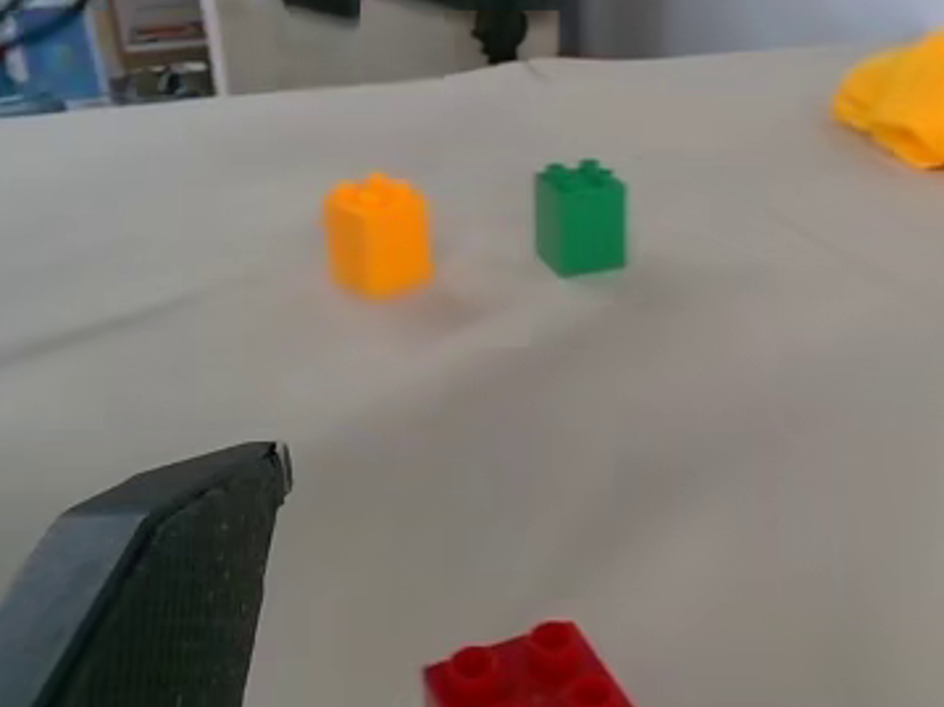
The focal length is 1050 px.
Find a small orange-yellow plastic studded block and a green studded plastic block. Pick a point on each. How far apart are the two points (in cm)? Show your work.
Small orange-yellow plastic studded block: at (377, 219), depth ~ 41.8 cm
Green studded plastic block: at (579, 198), depth ~ 44.3 cm
Gap across the image ~ 8.1 cm
Depth gap = 44.3 - 41.8 = 2.5 cm
Straight-line distance = sqrt(gap across the image**2 + depth gap**2) = sqrt(8.1**2 + 2.5**2) = 8.5 cm
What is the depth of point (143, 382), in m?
0.366
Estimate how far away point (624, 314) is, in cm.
42.1
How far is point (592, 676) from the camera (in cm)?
18.1
